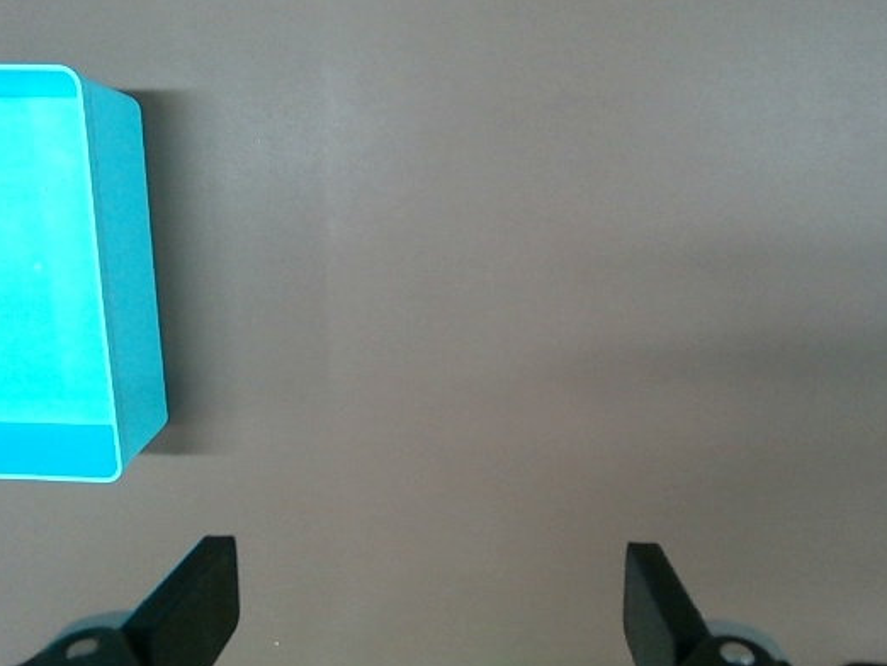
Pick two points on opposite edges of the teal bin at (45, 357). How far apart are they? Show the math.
Actual span ~ 32.6 cm
Opposite edges: (45, 65), (45, 478)
Apparent span = 478 - 65 = 413 px
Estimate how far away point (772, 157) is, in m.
0.560
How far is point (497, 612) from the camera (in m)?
0.660
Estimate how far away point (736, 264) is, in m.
0.580
